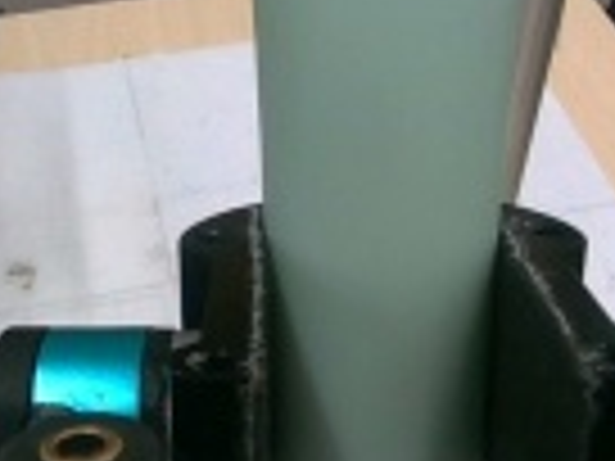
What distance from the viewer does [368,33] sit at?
0.256 feet

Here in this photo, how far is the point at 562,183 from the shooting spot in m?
0.572

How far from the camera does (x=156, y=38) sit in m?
0.688

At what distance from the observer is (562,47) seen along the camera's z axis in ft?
2.258

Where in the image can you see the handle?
(395, 119)

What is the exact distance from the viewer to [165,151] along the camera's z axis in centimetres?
58.6

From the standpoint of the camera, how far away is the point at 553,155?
58.8 centimetres

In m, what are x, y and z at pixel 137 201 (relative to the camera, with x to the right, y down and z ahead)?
(-0.097, -0.016, 0.556)

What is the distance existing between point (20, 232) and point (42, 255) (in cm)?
2.3

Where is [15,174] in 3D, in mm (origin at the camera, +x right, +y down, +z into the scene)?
(-171, -33, 571)

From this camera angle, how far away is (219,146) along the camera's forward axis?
0.589m

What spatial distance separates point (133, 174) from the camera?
0.572m
